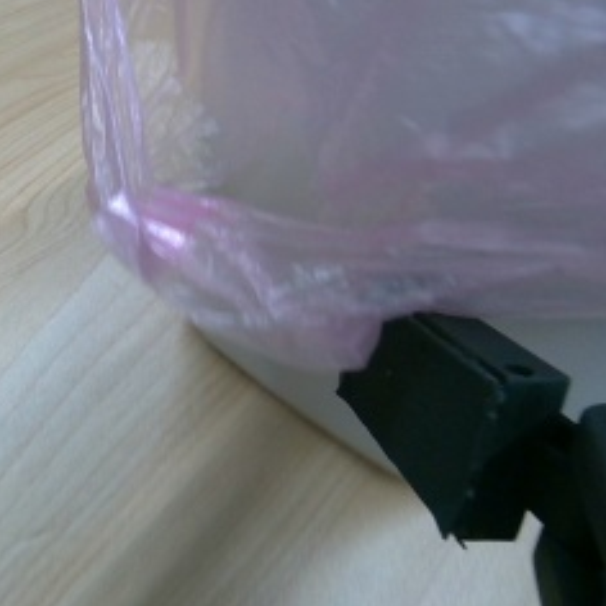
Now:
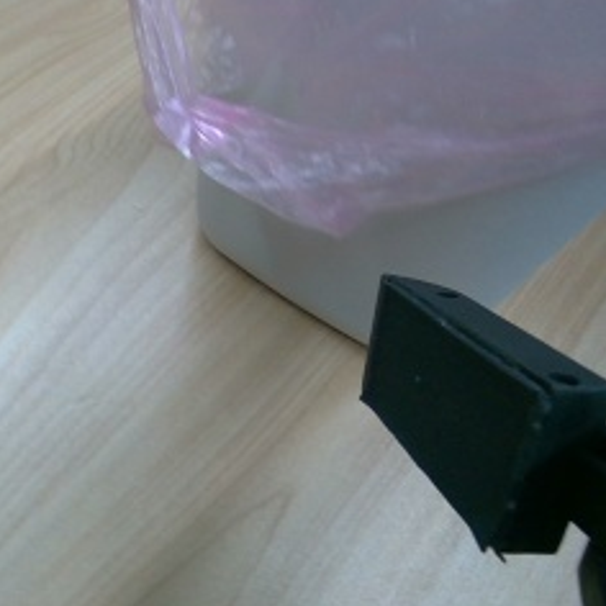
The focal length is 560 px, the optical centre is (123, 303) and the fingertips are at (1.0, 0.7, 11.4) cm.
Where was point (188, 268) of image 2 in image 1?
[174, 361]
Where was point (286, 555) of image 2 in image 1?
out of view
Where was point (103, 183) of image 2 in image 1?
[79, 253]
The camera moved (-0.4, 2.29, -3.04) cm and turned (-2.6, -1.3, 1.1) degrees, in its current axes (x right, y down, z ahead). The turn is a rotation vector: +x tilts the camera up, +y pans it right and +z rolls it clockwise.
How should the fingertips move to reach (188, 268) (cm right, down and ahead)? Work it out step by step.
In image 1: (174, 361)
Lens distortion: small
With the camera's turn undone = (174, 361) rotated by (2.6, 1.3, -1.1) degrees = (187, 334)
Shift in y = 334 − 268 = 66 px
Pixels from centre = 334 − 303 = 31 px
Depth = (focal length × move down − pixels from centre × move ahead) ÷ shift = (560 × 2.29 − 31 × (-3.04)) ÷ 66 = (1282.4 − (-94.24)) ÷ 66 = 1376.64 ÷ 66 = 20.9 cm
Right of the camera = (x − centre x) × depth ÷ focal length = (188 − 123) × 20.9 ÷ 560 = 2.4 cm
Down from the camera = (y − centre y) × depth ÷ focal length = (268 − 303) × 20.9 ÷ 560 = -1.3 cm
Offset = (right, down, depth) − fingertips = (2.4, -1.3, 20.9) − (1.0, 0.7, 11.4) = (1.4, -2.0, 9.5) cm
Between the fingers? no
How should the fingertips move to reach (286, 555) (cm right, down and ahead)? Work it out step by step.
In image 1: out of view, so can't triangulate
Depth ≈ 15.3 cm
Right of the camera = (x − centre x) × depth ÷ focal length = (286 − 123) × 15.3 ÷ 560 = 4.5 cm
Down from the camera = (y − centre y) × depth ÷ focal length = (555 − 303) × 15.3 ÷ 560 = 6.9 cm
Offset = (right, down, depth) − fingertips = (4.5, 6.9, 15.3) − (1.0, 0.7, 11.4) = (3.5, 6.2, 3.9) cm
Between the fingers? no
